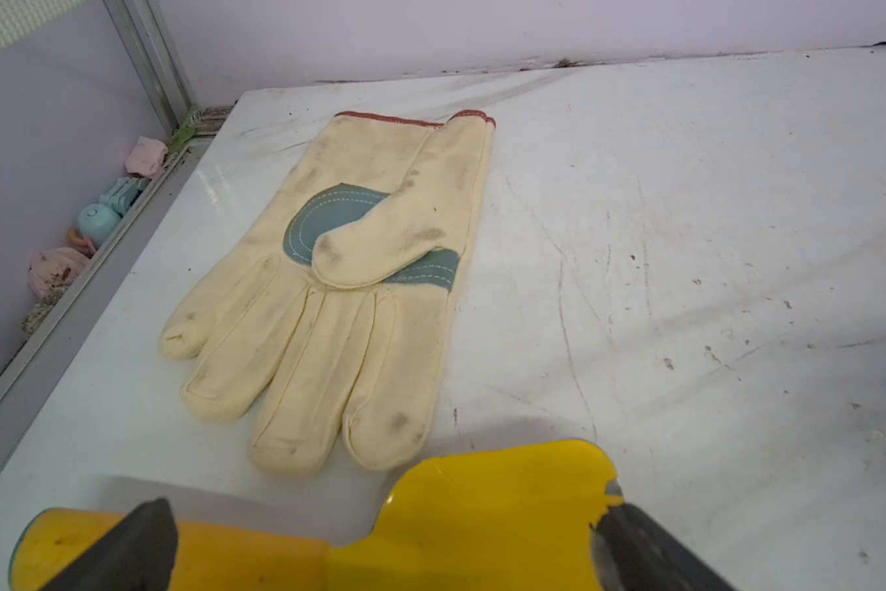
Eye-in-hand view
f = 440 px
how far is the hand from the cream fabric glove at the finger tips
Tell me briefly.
Looks like 13.6 centimetres.

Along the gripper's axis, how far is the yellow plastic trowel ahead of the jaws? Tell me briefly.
Around 3.5 centimetres to go.

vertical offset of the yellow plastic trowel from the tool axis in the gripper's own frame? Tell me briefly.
Go 5.8 centimetres down.

